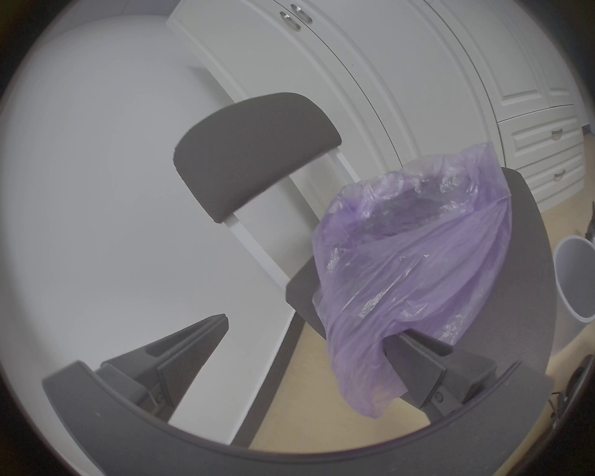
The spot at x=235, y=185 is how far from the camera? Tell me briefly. About 266 millimeters from the camera.
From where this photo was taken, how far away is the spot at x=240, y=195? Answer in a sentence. Its depth is about 273 millimeters.
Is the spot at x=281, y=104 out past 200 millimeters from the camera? yep
